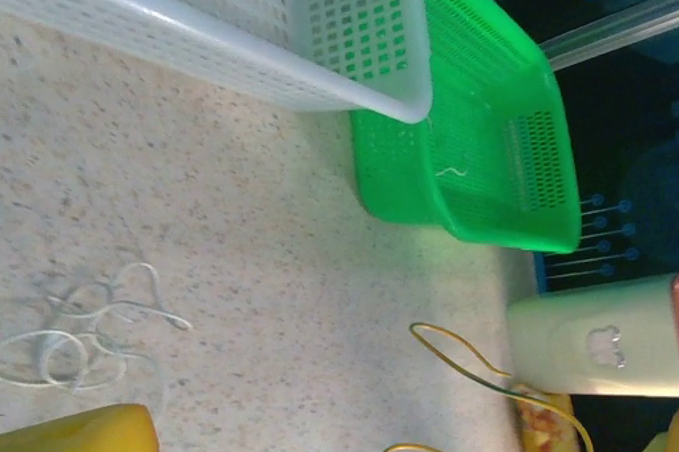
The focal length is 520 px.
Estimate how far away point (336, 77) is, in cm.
29.5
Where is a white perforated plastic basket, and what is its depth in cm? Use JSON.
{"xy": [304, 20], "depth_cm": 42.2}
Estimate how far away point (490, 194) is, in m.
0.679
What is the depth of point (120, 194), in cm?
29.1
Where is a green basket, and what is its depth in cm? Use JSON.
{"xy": [485, 169], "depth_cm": 67.8}
